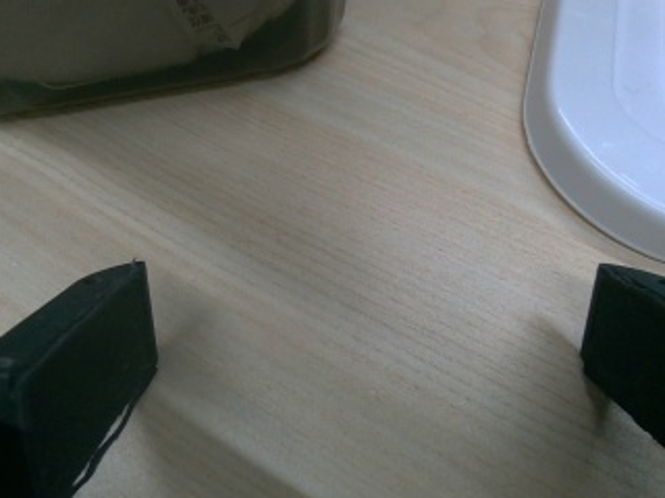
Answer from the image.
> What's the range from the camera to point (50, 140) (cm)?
12.4 cm
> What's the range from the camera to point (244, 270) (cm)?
10.6 cm
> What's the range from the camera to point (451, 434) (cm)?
9.0 cm
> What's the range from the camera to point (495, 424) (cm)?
9.1 cm
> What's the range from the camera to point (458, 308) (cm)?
10.3 cm
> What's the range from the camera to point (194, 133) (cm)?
12.5 cm
